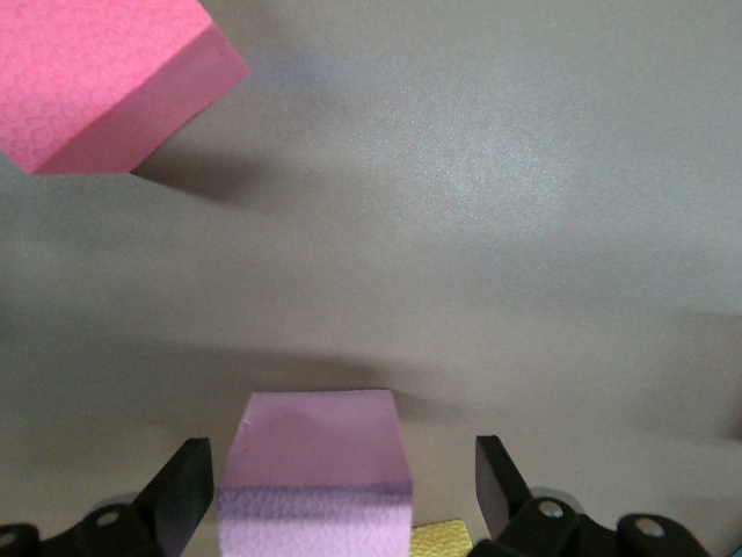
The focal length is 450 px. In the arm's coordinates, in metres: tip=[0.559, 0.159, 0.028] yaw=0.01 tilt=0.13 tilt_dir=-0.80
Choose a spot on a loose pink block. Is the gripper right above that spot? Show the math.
Loose pink block: at (319, 465)
Where the gripper would land: (344, 443)
Gap right in the picture ≈ -0.009 m
Gap up in the picture ≈ 0.005 m (measured parallel to the ground, though from here the point appears below the landing spot)
Picture right, in the arm's axes = (cos(yaw), sin(yaw)) = (cos(0.01), sin(0.01)) = (1.000, 0.010)
Picture up, in the arm's axes = (-sin(yaw), cos(yaw)) = (-0.010, 1.000)
Move = gap right × picture right + gap up × picture up = -0.009 × (1.000, 0.010) + 0.005 × (-0.010, 1.000) = (-0.009, 0.005) m
Target = tip + move = (0.559, 0.159) + (-0.009, 0.005) = (0.550, 0.164) m
Distance to move = √((-0.009)² + 0.005²) = 0.010 m
Lined up (within 0.02 m)? 0.010 < 0.02, so yes
